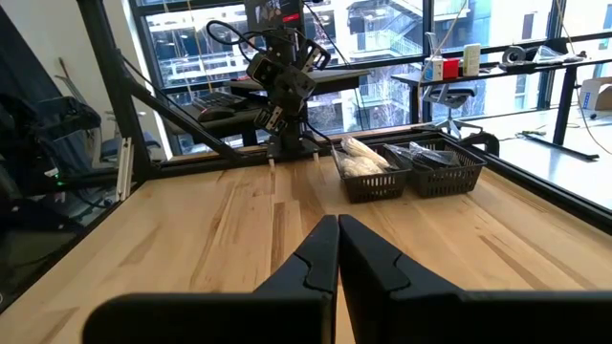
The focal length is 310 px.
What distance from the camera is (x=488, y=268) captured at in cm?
33.7

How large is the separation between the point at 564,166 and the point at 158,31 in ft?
13.120

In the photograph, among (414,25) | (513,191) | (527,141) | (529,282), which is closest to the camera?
(529,282)

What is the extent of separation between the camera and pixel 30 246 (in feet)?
1.643

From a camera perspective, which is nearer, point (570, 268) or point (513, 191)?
point (570, 268)

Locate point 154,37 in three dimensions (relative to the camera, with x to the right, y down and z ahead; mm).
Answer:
(-1676, -1421, 3255)

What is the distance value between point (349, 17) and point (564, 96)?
2.220 metres

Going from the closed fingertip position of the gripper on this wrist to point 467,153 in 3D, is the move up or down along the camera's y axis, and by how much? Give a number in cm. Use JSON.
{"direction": "up", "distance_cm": 5.1}

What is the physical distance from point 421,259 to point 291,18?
108.3 centimetres

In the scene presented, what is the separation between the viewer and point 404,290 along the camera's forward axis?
0.057 metres

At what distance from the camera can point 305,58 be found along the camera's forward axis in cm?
57.0

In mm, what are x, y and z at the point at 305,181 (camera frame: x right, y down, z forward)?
(-15, 18, 629)

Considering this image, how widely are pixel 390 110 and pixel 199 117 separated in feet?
9.765

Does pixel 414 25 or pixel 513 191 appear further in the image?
pixel 414 25

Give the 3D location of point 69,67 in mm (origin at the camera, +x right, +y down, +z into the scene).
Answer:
(-2228, -958, 2808)

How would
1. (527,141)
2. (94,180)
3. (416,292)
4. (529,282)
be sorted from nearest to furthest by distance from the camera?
(416,292) → (529,282) → (94,180) → (527,141)

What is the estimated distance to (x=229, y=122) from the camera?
101.7 centimetres

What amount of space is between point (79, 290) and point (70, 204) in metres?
0.382

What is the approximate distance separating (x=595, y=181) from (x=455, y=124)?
1572 millimetres

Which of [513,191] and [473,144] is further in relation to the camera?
[473,144]

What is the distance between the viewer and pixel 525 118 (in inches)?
146.11

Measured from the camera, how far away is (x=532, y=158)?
272.0 cm

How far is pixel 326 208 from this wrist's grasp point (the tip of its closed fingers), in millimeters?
402

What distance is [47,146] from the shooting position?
723 mm

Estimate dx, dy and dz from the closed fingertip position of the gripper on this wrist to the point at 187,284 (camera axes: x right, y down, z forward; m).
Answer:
(-0.160, 0.115, 0.259)

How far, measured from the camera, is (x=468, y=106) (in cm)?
374.6

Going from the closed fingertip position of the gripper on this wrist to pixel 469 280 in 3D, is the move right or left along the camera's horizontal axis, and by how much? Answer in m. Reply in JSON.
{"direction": "right", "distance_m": 0.155}
